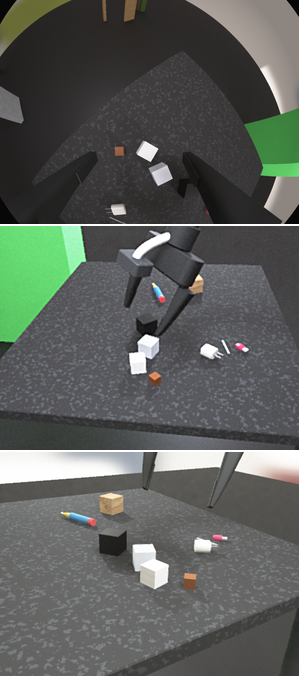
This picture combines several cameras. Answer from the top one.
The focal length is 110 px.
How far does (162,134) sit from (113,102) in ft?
0.49

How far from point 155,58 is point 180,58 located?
3.154 ft

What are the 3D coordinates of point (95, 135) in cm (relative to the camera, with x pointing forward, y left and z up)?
(23.7, 13.2, -5.8)

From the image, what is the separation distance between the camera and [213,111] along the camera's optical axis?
1.062 feet

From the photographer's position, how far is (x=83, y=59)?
40.08 inches

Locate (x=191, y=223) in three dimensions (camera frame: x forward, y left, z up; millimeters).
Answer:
(208, -141, -385)

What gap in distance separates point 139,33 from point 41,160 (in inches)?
79.80

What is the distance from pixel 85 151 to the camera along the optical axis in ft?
0.73

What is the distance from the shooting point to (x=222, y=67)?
1.47 meters

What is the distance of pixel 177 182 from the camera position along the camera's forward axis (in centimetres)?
24.4

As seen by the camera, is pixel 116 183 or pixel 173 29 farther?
pixel 173 29

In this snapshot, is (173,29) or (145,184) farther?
(173,29)

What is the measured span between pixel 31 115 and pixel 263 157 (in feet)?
8.17

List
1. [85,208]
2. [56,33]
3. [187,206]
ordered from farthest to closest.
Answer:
[56,33] > [187,206] > [85,208]

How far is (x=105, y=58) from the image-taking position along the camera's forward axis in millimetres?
1072

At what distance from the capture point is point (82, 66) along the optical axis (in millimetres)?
996

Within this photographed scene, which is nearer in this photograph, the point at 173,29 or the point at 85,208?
the point at 85,208

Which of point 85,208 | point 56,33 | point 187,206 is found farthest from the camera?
point 56,33

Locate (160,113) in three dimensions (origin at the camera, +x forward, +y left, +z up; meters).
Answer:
(0.284, -0.029, -0.005)

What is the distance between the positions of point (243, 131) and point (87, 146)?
0.57 meters

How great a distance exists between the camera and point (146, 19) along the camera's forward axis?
56.11 inches

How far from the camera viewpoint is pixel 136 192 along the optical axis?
0.722 feet

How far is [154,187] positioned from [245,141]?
41.5 centimetres
